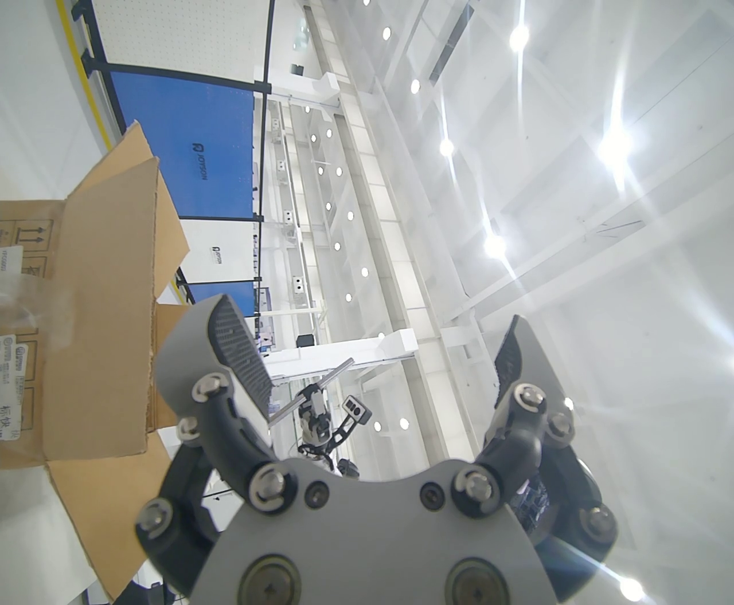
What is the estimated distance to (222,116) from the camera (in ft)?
6.624

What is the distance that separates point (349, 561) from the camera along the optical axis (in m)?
0.047

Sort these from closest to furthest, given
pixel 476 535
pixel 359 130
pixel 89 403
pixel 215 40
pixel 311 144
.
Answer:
pixel 476 535 < pixel 89 403 < pixel 215 40 < pixel 359 130 < pixel 311 144

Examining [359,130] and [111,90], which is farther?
[359,130]

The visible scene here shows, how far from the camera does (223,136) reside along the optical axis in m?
2.151

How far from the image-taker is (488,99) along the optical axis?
4119mm

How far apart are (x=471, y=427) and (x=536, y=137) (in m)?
4.570

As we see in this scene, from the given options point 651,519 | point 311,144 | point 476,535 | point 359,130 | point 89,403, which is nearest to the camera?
point 476,535

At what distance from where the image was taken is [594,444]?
3.321 m

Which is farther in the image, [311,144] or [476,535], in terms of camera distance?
[311,144]

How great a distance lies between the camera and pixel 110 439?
165 millimetres

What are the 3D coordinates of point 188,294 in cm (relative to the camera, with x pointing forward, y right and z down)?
(386.6, -270.4, -11.9)

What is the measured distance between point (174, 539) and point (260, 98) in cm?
286.7

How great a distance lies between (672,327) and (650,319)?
0.704ft

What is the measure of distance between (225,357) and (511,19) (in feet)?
18.663

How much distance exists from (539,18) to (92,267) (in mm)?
5383

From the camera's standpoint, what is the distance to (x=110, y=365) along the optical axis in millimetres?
180

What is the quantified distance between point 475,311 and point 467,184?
217.6 cm

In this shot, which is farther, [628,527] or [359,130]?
[359,130]

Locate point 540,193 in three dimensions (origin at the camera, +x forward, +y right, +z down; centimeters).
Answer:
(364.5, 223.5, -147.4)

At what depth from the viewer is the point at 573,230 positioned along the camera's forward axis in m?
3.329

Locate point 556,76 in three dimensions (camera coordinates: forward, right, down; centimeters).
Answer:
(324.2, 230.0, -288.6)

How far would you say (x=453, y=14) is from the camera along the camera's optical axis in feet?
14.061
